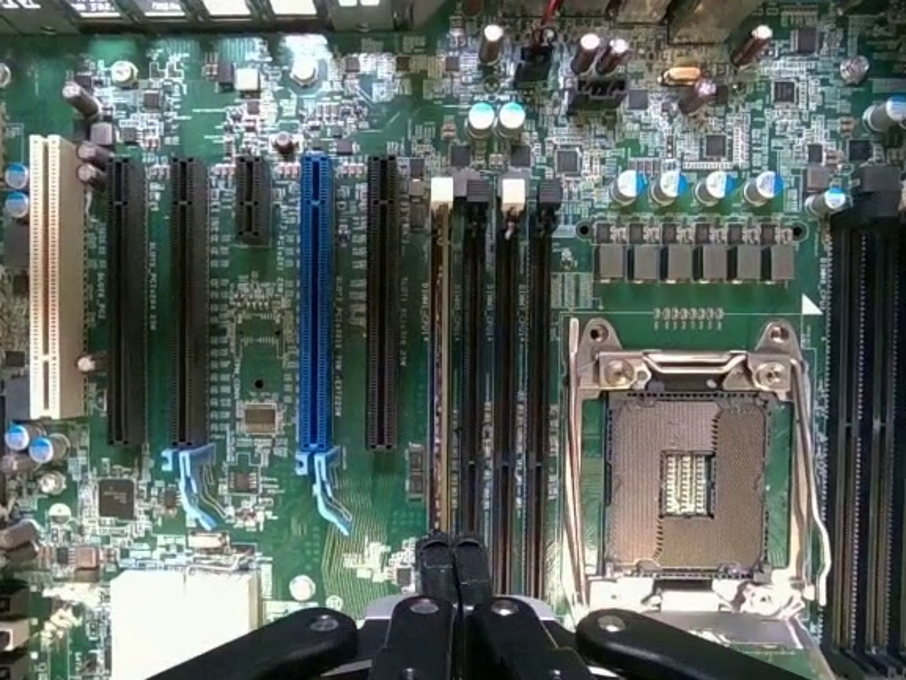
[INFO] true width of the CPU socket: 0.048 meters.
[INFO] camera range to the CPU socket: 0.193 meters.
